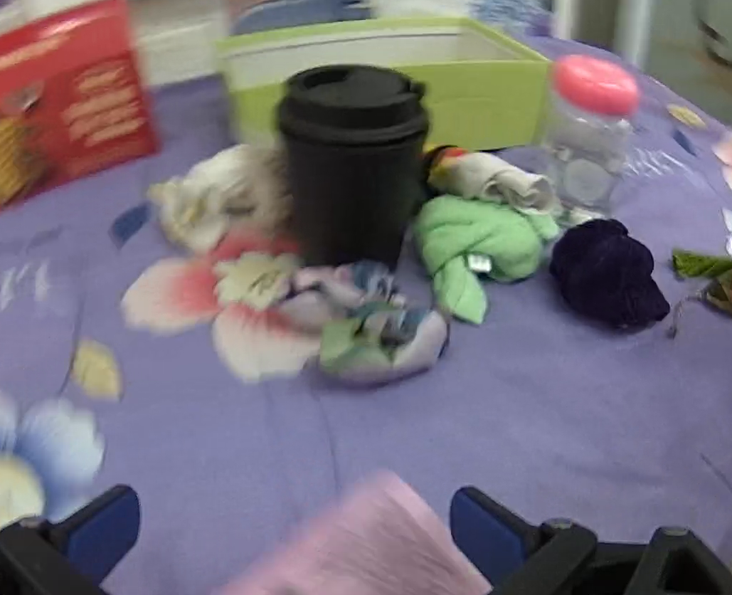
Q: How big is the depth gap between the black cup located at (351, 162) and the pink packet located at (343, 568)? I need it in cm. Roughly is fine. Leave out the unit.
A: 8
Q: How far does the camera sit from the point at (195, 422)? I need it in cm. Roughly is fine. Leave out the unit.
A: 24
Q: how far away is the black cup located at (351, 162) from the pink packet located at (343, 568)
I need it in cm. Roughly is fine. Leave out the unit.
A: 19
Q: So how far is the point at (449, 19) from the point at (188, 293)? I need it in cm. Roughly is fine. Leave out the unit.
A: 43
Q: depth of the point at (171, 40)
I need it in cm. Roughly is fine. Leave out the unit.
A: 52
